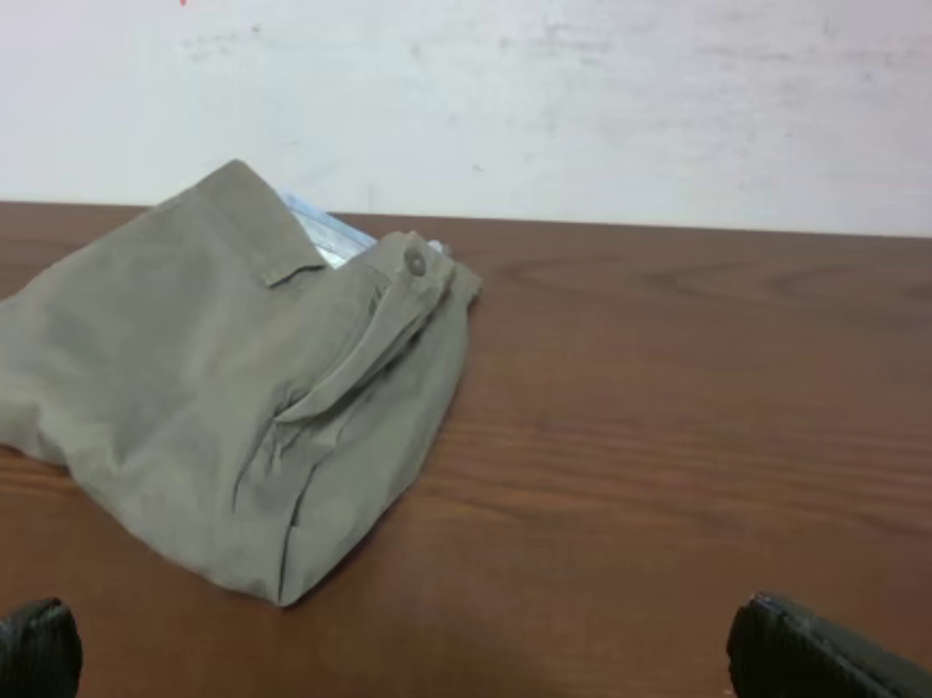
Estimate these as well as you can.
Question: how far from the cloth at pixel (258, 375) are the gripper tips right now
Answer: around 24.0 centimeters

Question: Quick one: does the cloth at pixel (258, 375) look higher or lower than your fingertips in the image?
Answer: higher

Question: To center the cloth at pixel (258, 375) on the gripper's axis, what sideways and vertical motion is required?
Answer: 6.9 centimeters to the left, then 6.5 centimeters down

